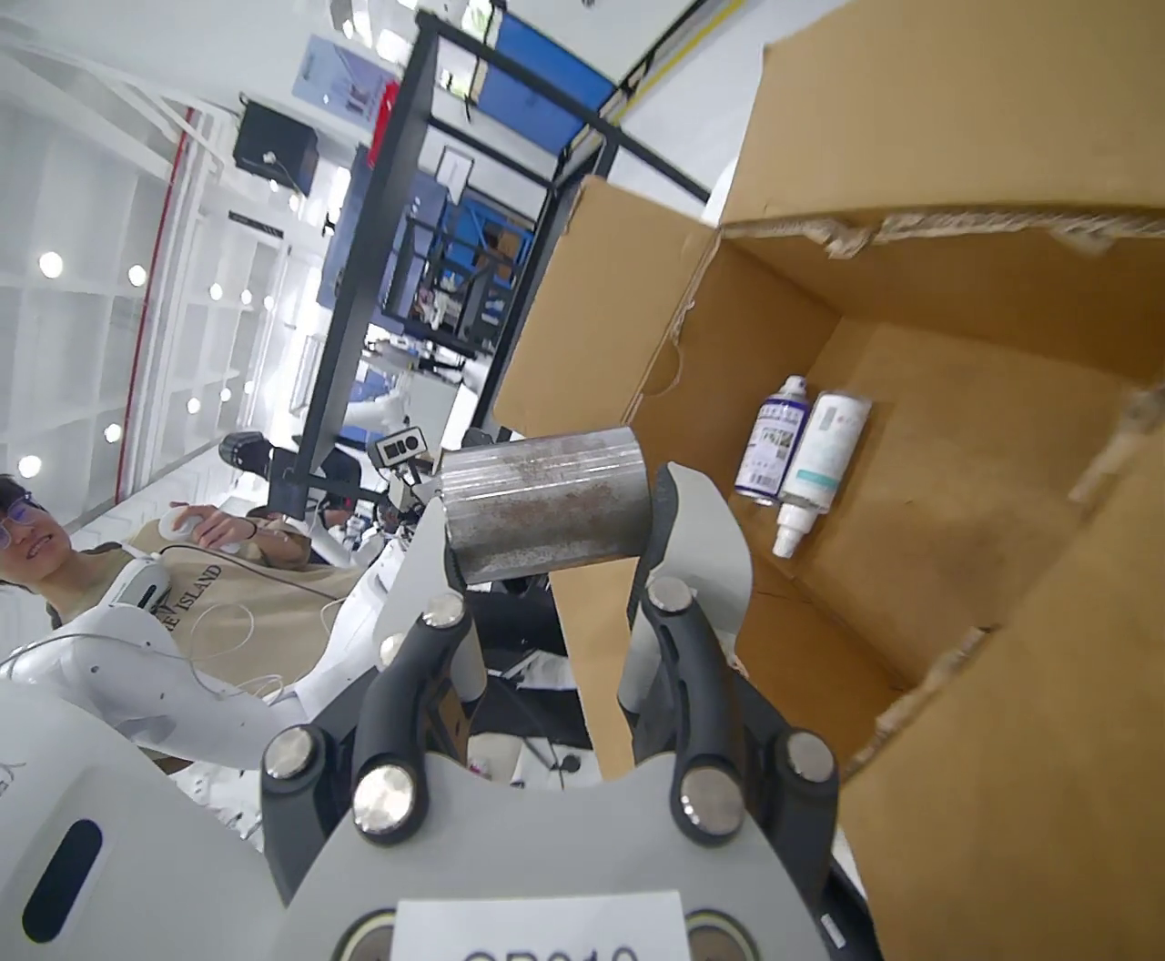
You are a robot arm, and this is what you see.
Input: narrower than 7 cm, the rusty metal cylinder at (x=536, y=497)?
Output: Yes.
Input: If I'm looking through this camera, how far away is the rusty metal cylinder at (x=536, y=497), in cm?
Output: Measured from the camera, the rusty metal cylinder at (x=536, y=497) is 10.7 cm away.
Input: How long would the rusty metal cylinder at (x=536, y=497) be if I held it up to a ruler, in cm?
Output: Along its longest axis, the rusty metal cylinder at (x=536, y=497) measures 4.9 cm.
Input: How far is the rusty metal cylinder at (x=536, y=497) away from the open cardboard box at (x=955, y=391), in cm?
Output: Between the rusty metal cylinder at (x=536, y=497) and the open cardboard box at (x=955, y=391), the distance is 33.7 cm.
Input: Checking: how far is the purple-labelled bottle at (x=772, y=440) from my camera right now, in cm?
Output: The distance between the camera and the purple-labelled bottle at (x=772, y=440) comes out to 38.4 cm.
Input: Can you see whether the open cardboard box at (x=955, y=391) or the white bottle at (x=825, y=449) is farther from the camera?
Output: As for the open cardboard box at (x=955, y=391) and the white bottle at (x=825, y=449), the farther away is the white bottle.
